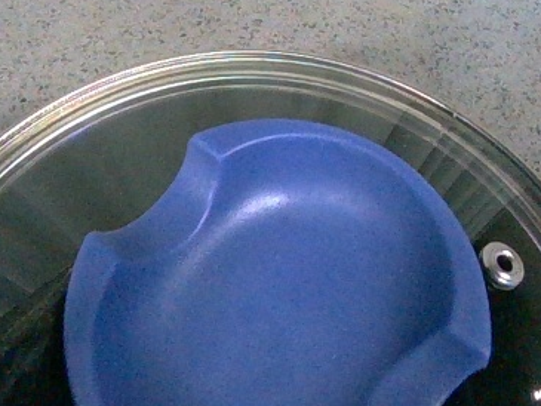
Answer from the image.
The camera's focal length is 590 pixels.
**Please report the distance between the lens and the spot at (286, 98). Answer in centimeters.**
Roughly 15.8 cm.

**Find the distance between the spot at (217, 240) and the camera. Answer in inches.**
Around 3.6 in.

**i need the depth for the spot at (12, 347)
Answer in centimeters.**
7.7 cm or so.

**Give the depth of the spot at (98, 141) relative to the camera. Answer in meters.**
The spot at (98, 141) sits about 0.150 m away.

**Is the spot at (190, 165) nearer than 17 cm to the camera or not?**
yes

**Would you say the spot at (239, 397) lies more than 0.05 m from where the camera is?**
yes

